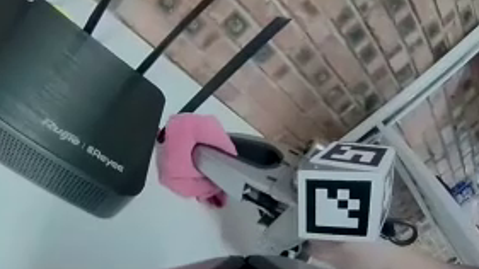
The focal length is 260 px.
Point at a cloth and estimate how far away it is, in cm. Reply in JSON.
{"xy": [184, 159], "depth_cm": 27.7}
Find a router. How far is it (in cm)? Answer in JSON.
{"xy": [19, 92], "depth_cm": 15.2}
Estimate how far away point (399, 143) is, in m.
0.57
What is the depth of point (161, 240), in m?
0.23
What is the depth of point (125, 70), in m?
0.29
